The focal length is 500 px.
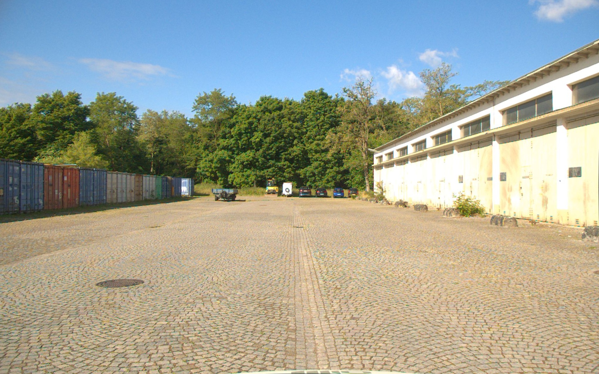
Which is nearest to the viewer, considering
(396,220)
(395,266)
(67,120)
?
(395,266)

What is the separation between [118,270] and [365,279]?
15.1 feet

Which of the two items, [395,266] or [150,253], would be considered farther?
[150,253]

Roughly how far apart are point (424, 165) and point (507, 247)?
26472mm

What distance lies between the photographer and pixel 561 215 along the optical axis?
18424mm

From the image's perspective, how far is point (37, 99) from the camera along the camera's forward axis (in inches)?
2713

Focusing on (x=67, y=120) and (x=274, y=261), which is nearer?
(x=274, y=261)

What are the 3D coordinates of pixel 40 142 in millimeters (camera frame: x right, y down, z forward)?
(-37229, -5618, 71153)

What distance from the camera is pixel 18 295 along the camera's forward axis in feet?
24.2

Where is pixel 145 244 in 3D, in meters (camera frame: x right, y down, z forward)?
(-4.42, 1.62, 14.03)

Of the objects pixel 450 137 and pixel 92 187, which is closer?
pixel 450 137

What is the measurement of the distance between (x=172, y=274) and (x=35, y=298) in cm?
241

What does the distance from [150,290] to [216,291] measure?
1.11 meters

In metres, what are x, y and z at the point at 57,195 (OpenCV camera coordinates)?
(-14.77, 0.67, 30.09)

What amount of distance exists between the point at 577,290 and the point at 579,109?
39.9ft

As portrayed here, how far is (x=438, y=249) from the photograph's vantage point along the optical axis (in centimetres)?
1192

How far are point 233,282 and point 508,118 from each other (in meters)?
18.9

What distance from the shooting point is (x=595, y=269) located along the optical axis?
28.4 feet

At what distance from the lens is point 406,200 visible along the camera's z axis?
44.0m

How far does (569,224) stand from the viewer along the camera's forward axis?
1769cm

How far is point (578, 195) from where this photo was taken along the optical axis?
17559mm

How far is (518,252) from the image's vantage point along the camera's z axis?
11.0 m

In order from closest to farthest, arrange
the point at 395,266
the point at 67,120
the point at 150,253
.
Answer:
the point at 395,266, the point at 150,253, the point at 67,120
